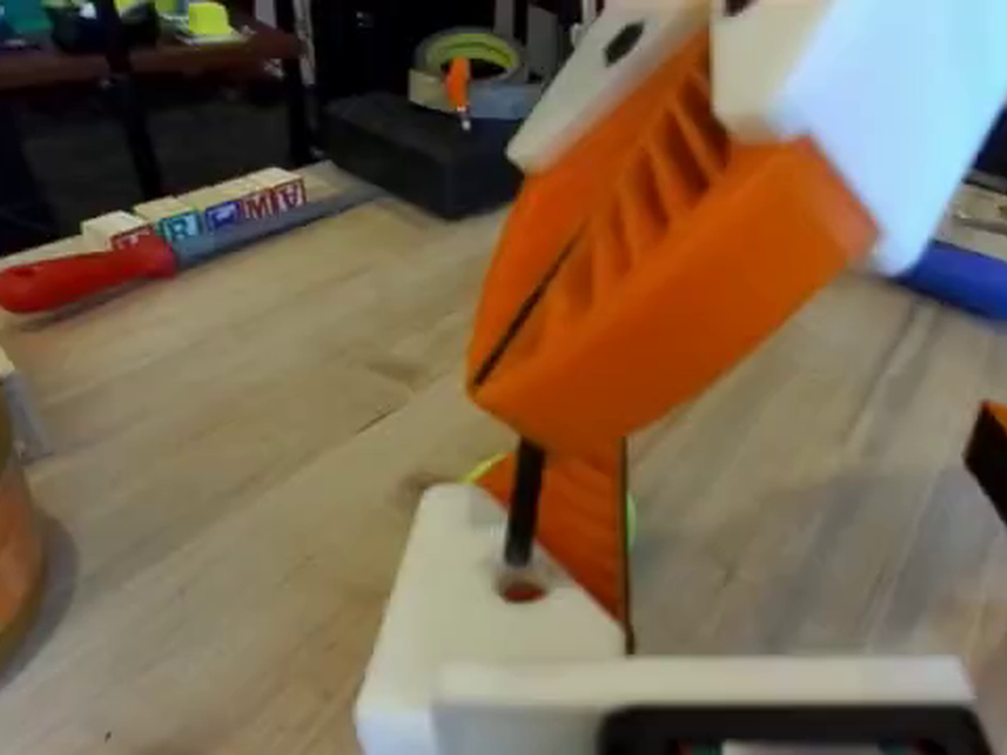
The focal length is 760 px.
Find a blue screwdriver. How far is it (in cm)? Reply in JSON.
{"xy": [968, 279], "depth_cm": 60.8}
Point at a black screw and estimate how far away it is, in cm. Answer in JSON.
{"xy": [622, 42], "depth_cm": 16.9}
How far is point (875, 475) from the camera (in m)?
0.445
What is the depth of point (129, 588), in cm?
32.4
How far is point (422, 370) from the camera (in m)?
0.477
